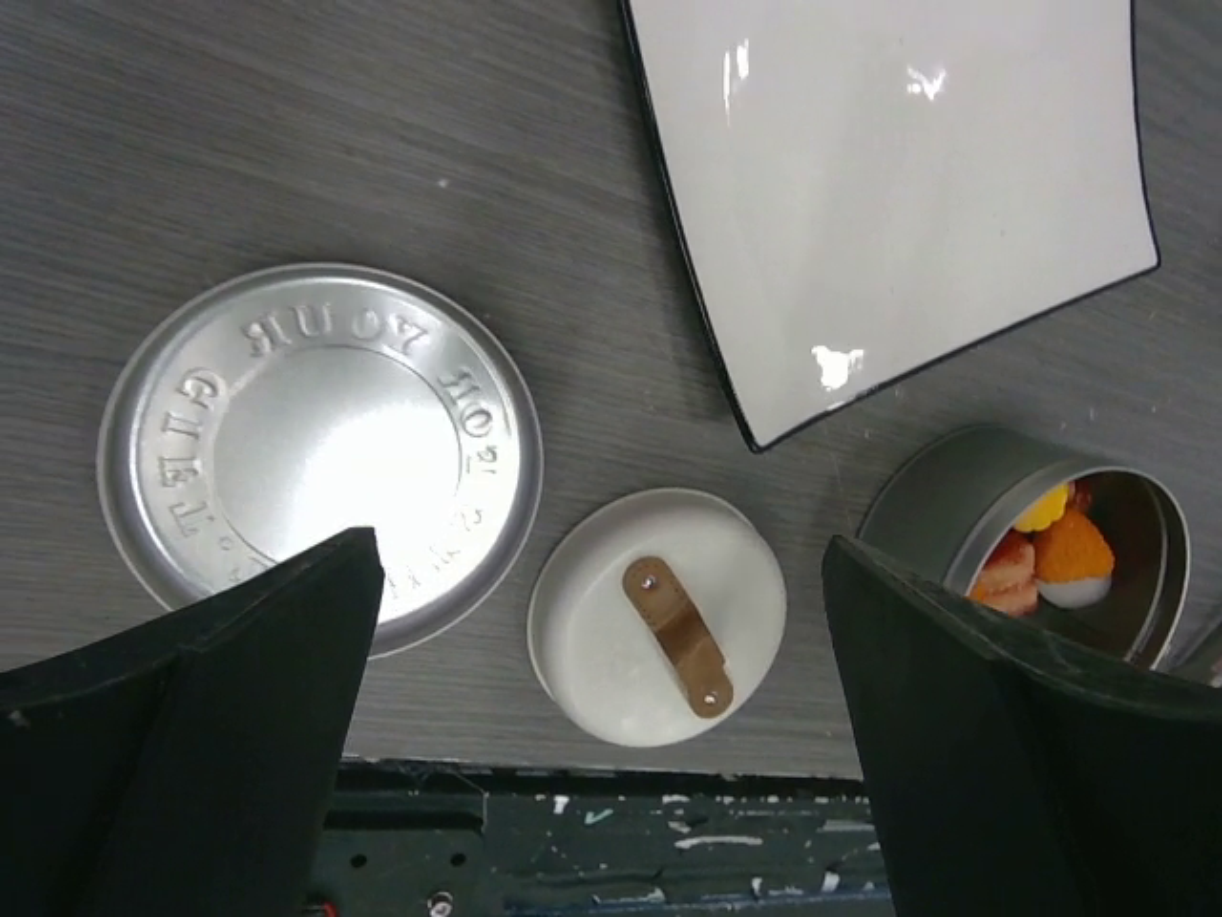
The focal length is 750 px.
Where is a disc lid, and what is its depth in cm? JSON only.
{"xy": [316, 449], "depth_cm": 25.4}
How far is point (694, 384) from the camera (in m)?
0.295
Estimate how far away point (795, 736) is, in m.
0.367
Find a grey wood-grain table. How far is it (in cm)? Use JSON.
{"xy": [289, 136], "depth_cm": 22.6}
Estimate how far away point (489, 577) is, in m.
0.287
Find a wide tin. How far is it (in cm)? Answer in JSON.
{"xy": [944, 501], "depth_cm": 31.4}
